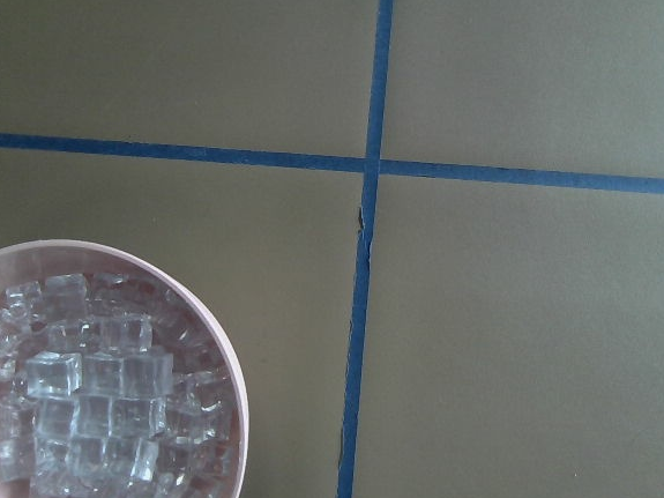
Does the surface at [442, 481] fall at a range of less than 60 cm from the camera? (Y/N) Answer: Y
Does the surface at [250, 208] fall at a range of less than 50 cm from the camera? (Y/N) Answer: Y
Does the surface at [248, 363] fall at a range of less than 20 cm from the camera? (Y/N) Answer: N
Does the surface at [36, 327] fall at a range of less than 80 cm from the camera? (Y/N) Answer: Y
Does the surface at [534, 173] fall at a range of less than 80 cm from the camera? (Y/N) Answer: Y
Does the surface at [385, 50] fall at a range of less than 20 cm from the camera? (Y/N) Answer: N
